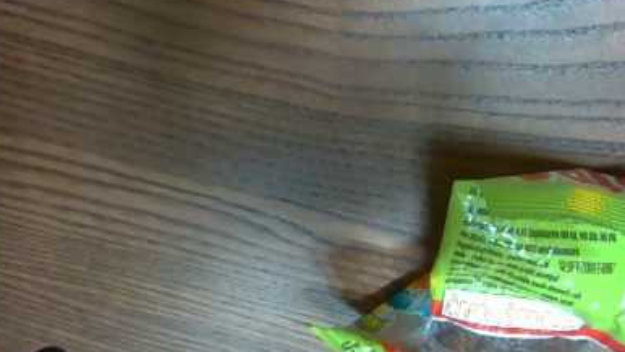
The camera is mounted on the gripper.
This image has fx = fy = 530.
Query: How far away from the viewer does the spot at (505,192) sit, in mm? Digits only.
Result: 151
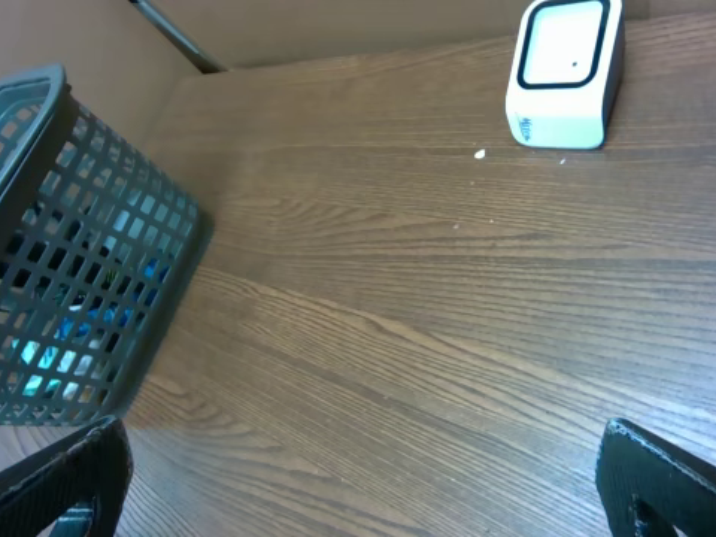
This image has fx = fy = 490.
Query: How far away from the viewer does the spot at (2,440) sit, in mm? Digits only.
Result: 828
